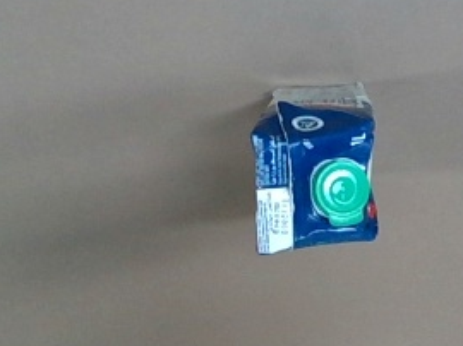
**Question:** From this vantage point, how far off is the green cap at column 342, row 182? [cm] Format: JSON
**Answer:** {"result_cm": 36.2}

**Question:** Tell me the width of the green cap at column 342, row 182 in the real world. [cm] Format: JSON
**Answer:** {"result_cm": 3.1}

